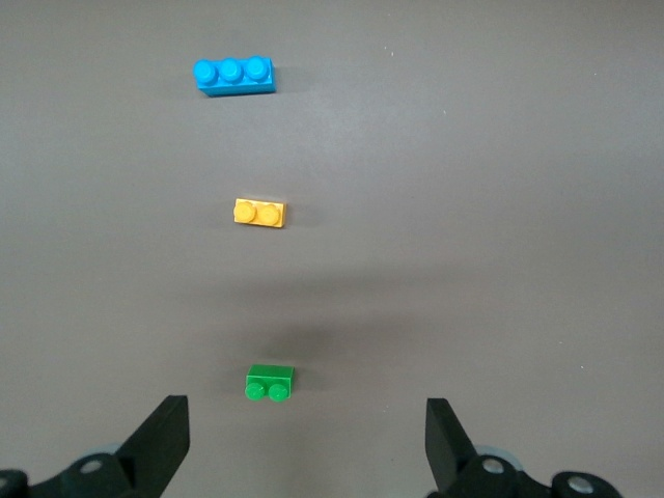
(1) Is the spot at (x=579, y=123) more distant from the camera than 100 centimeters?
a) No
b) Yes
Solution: a)
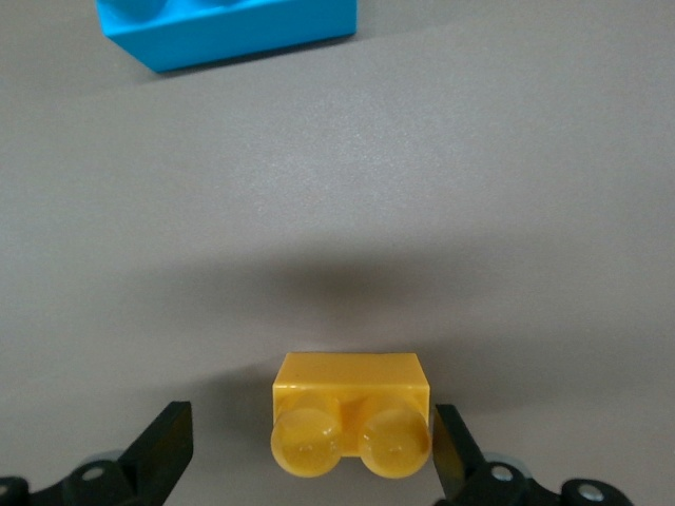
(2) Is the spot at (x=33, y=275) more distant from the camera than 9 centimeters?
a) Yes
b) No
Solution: a)
